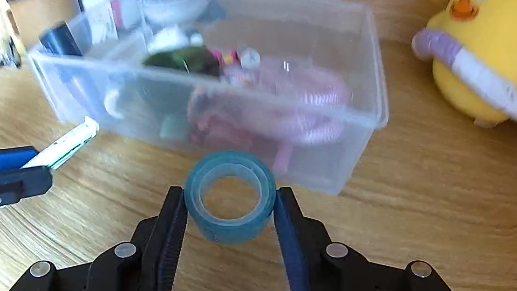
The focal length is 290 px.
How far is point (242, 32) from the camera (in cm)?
29.4
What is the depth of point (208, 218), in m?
0.11
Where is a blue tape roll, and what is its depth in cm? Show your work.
Location: (216, 166)
Edges: (230, 151), (230, 244)
Apparent span = 244 - 151 = 93 px
True span ~ 4.0 cm
Depth = focal length * true span / apparent span = 290 * 4.0 / 93 = 12.5 cm
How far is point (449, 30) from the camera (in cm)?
19.6
